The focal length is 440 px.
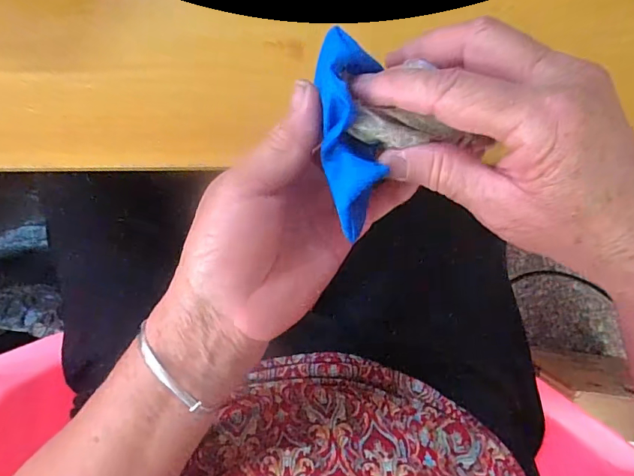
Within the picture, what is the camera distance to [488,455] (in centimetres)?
31.0

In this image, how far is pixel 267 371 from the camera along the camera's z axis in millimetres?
342

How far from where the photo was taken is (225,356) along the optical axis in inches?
8.38

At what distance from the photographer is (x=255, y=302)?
0.207m

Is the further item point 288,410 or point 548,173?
point 288,410

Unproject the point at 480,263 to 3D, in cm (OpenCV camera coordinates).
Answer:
(14.4, 2.3, 38.9)

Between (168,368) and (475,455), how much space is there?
0.729ft

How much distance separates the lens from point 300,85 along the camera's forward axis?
19.8 cm

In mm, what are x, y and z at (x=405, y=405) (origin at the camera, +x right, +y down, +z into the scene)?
(64, 122, 320)

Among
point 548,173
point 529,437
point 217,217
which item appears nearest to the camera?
point 548,173

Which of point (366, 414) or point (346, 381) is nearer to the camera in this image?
point (366, 414)

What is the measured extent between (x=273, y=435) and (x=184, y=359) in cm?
11.0

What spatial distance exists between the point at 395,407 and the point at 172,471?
0.513 ft

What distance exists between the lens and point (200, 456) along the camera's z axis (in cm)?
28.8

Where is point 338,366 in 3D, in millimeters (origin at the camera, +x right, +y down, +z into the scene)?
(17, 97, 334)

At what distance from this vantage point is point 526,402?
0.363 m

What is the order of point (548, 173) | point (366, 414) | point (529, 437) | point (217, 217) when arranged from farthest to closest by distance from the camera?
point (529, 437) > point (366, 414) > point (217, 217) > point (548, 173)

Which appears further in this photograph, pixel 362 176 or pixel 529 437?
pixel 529 437

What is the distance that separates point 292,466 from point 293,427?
0.030 meters

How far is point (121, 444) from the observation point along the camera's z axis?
211 millimetres

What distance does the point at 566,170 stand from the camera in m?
0.160

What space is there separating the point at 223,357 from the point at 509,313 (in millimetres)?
265

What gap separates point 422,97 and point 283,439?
22.3 centimetres
